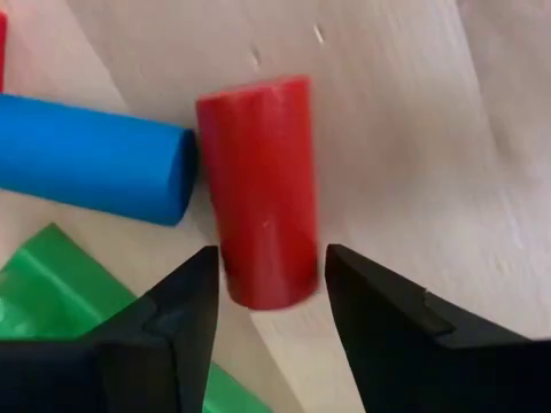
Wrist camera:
If a sideways scanning beam hits the blue cylinder @ <107, 162> after the red cylinder @ <255, 125>, is it travelling toward the left or right? -> Left.
A box must be placed so both the blue cylinder @ <107, 162> and the red cylinder @ <255, 125> are to its right in the image. Which one should it sit just beside, the red cylinder @ <255, 125> or the blue cylinder @ <107, 162>? -> The blue cylinder.
